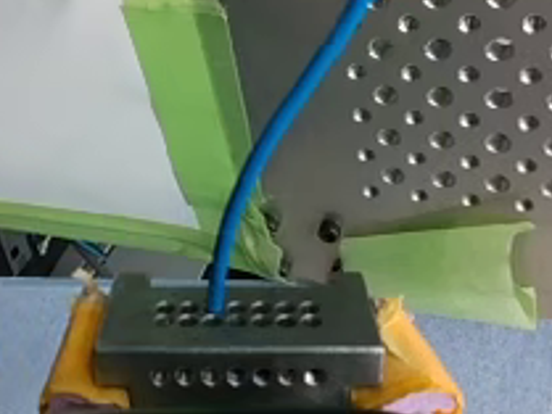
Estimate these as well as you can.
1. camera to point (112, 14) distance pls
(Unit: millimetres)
I'd say 315 millimetres.
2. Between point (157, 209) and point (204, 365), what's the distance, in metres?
They're about 0.307 metres apart.
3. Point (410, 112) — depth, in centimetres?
The camera is 30.5 centimetres from point (410, 112).
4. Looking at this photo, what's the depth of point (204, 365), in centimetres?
I'd say 10.0 centimetres.
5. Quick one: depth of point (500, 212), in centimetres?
Looks like 32.5 centimetres.
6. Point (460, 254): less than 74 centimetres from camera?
yep
